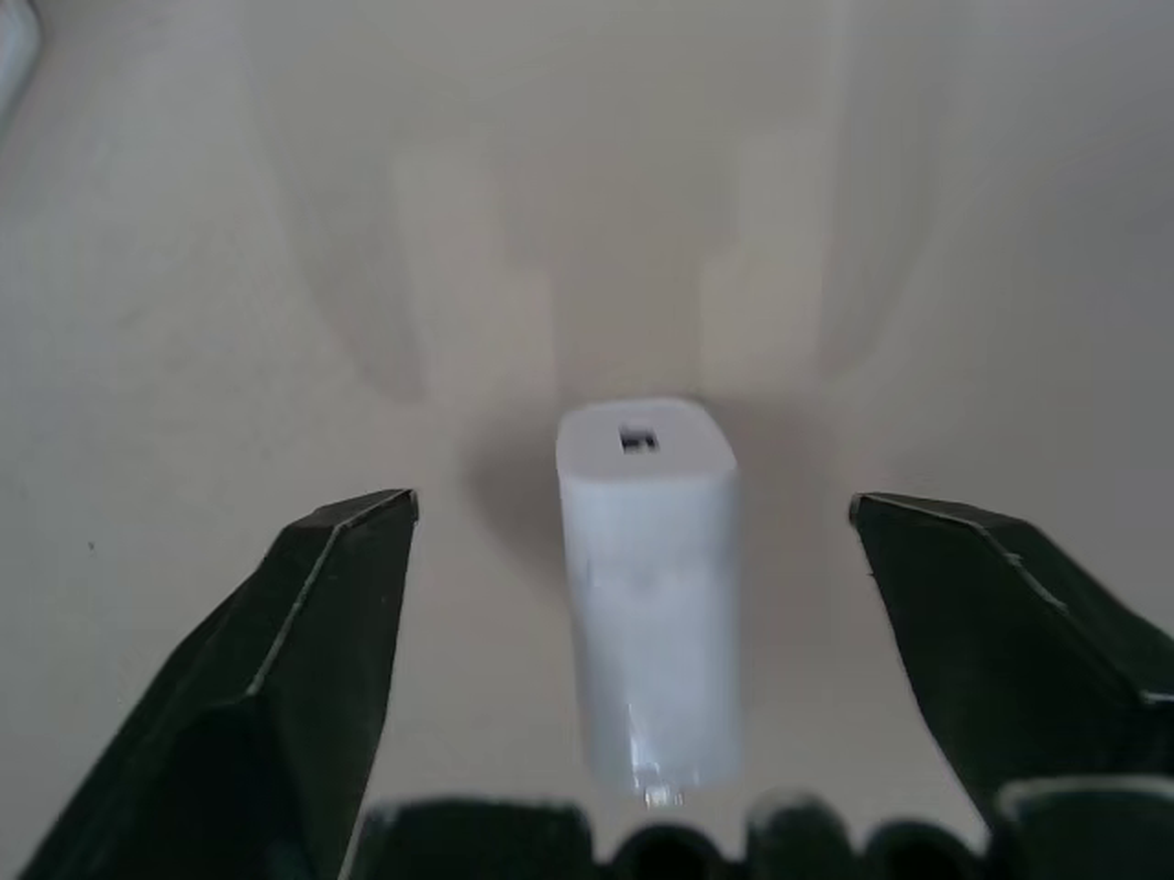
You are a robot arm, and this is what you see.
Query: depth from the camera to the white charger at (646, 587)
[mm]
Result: Close to 94 mm.
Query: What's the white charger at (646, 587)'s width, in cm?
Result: I'd put it at 2.2 cm.
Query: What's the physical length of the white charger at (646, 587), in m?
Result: Somewhere around 0.058 m.
